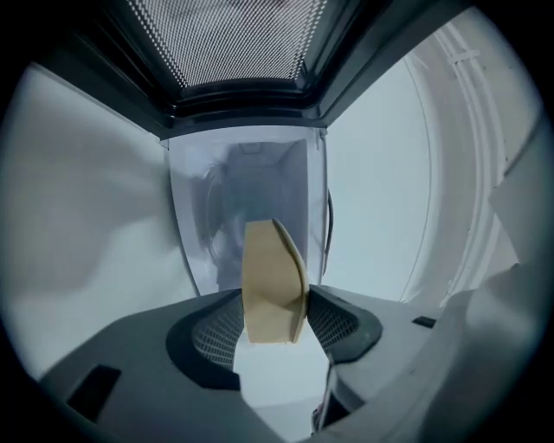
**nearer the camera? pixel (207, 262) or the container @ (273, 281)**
the container @ (273, 281)

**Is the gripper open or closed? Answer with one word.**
Closed

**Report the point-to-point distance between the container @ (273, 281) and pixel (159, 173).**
roughly 24.2cm

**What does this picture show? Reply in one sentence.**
A wrist or hand-held gripper camera looks past a tan, block-like object at the gripper's jaws towards a pale, box-like compartment with a dark mesh panel above it.

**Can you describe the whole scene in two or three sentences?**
A fisheye view shows a gripper with dark, textured fingers and a tan, angular object between them. Beyond it is a whitish, box-like compartment, with a black-framed mesh panel at the top of the view. Pale surfaces lie on both sides, and the corners of the picture are black.

